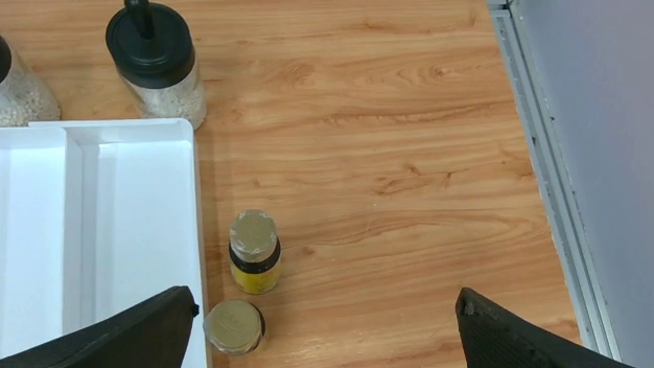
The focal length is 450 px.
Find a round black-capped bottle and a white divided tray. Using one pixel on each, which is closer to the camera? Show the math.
Round black-capped bottle: at (148, 43), depth ≈ 33.6 cm
White divided tray: at (50, 232), depth ≈ 39.4 cm
Depths: 33.6 < 39.4
Answer: round black-capped bottle
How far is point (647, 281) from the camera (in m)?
0.463
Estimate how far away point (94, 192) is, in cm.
40.9
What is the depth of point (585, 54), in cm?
49.6
